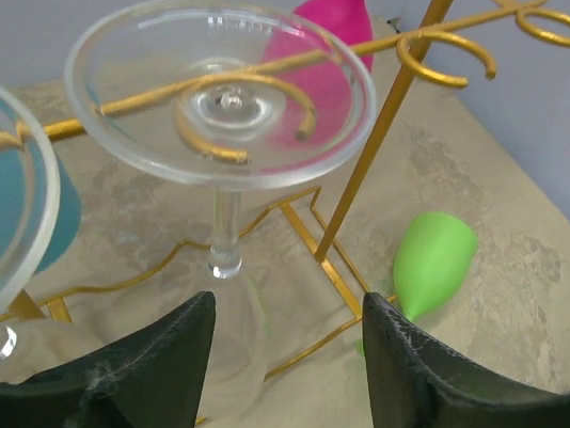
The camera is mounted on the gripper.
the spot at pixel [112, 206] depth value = 458 millimetres
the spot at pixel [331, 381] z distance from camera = 407 millimetres
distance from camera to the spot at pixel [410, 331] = 102 millimetres
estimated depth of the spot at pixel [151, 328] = 106 millimetres
